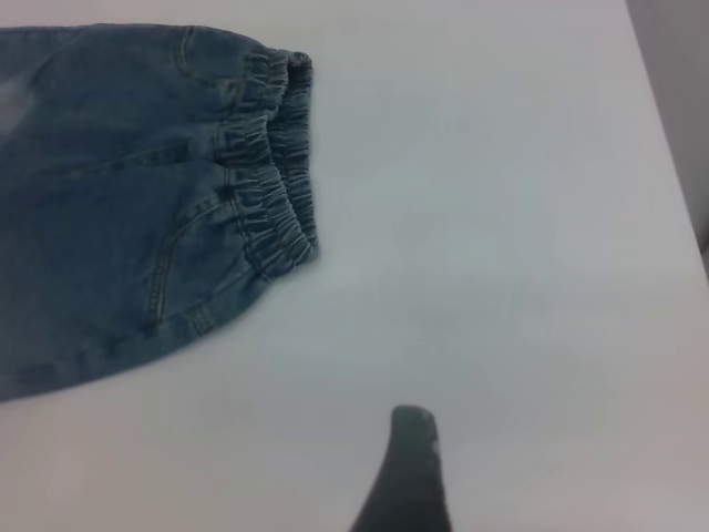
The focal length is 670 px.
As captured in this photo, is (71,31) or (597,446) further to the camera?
(71,31)

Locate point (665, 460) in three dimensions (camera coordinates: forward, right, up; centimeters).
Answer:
(41.5, 19.3, -11.5)

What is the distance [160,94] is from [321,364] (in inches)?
11.59

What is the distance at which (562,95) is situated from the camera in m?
0.577

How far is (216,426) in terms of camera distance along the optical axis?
1.466ft

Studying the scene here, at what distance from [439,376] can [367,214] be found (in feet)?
0.470

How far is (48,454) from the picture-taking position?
17.58 inches

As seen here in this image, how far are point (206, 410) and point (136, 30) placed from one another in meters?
0.382

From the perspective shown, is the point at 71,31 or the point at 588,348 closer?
the point at 588,348

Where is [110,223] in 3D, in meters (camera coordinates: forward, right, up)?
(0.530, -0.186, 0.038)

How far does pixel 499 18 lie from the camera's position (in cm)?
63.4

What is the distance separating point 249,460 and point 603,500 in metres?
0.217

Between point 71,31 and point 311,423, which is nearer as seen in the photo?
point 311,423

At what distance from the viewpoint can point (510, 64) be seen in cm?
60.0

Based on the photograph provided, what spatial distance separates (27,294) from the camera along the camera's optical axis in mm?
508

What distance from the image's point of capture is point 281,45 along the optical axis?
63.9cm

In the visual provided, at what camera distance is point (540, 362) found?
1.484 ft

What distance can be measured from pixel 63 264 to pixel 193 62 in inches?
8.57

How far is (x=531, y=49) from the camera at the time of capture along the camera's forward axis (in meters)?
0.609

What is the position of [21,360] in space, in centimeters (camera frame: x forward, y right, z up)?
(47.8, -22.9, -6.2)

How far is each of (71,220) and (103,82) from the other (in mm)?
148
